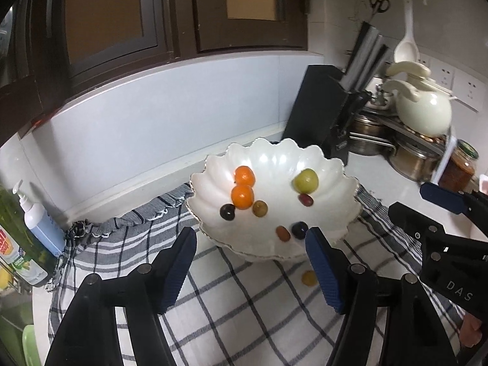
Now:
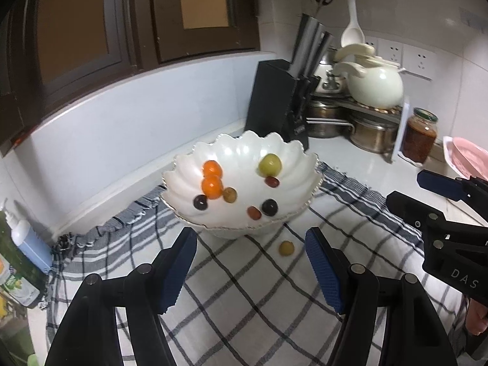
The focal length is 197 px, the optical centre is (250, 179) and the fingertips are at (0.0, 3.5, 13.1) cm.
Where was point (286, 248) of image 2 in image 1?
[309, 278]
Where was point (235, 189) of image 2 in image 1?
[266, 204]
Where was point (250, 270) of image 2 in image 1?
[269, 295]
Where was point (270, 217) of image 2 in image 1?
[299, 241]
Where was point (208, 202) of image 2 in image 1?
[235, 213]
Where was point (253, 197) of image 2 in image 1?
[284, 214]
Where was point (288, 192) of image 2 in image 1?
[321, 214]
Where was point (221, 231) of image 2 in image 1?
[246, 249]
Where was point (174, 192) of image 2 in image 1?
[201, 198]
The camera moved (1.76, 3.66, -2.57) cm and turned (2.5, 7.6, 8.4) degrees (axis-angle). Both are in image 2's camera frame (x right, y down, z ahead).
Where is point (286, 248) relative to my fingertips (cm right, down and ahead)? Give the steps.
Match in image 1: (309, 278)
Lens distortion: too large to triangulate
Depth by eye: about 26.4 cm
Right of the camera: about 5.0 cm
Down from the camera: about 9.7 cm
Offset = (right, down, depth) - fingertips = (5.0, 9.7, 26.4) - (0.0, 3.5, 13.1) = (5.0, 6.2, 13.3) cm
Would closing now pinch that exact spot? no
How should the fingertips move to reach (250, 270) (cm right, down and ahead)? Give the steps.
Match in image 1: (269, 295)
Lens distortion: too large to triangulate
Depth by eye: about 25.6 cm
Right of the camera: about 0.0 cm
Down from the camera: about 12.8 cm
Offset = (right, down, depth) - fingertips = (0.0, 12.8, 25.6) - (0.0, 3.5, 13.1) = (0.0, 9.3, 12.5) cm
Would closing now pinch that exact spot? no
